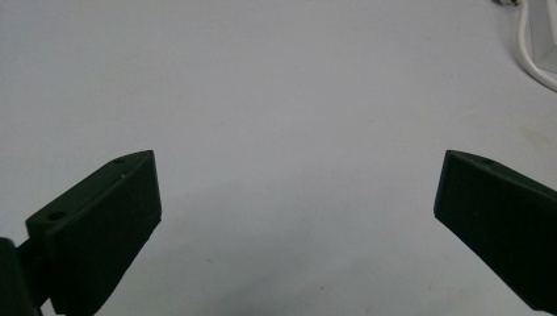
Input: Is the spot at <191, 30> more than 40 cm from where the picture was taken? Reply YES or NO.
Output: NO
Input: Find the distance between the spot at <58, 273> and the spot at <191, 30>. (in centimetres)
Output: 24.6 cm
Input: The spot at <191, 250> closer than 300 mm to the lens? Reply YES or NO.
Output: YES
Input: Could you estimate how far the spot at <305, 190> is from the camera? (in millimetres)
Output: 166 mm
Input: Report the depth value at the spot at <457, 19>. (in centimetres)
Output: 33.8 cm
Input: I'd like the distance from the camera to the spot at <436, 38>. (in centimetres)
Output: 30.0 cm
